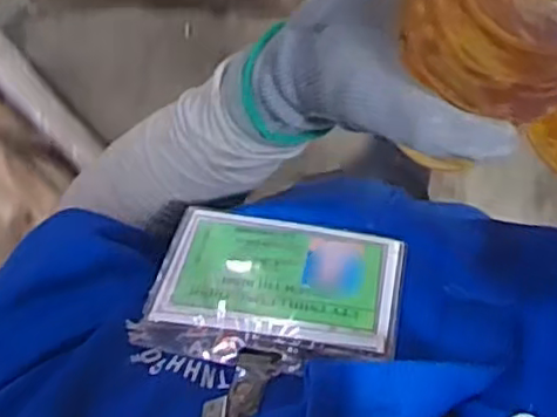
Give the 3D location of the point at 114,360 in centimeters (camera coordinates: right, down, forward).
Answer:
(-6.2, 5.7, 29.7)

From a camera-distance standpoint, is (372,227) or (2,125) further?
(2,125)

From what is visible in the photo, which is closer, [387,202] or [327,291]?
[327,291]

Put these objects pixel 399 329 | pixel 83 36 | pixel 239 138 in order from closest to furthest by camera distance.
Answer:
pixel 399 329
pixel 239 138
pixel 83 36

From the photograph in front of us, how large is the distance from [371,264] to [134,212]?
0.465 ft

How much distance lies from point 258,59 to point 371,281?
0.352ft

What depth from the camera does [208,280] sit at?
333mm

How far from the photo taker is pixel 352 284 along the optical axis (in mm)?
331

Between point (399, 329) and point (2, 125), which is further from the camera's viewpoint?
point (2, 125)

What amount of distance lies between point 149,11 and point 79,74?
0.602 ft

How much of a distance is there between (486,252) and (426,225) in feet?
0.101

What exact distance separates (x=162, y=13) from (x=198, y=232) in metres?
1.220

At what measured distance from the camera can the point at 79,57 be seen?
1515 mm

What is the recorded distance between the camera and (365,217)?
0.369 metres

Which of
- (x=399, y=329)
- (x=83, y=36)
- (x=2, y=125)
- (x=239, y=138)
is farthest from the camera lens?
(x=83, y=36)

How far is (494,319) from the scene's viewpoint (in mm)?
319

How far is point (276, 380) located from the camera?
29.0cm

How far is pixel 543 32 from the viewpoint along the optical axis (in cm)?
19.1

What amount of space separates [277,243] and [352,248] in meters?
0.033

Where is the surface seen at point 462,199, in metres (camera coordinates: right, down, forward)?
(0.349, -0.017, 1.479)

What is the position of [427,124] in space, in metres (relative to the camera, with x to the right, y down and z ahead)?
(0.048, -0.027, 0.250)

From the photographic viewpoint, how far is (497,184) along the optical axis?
1.495m

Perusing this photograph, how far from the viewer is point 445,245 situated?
0.359 m
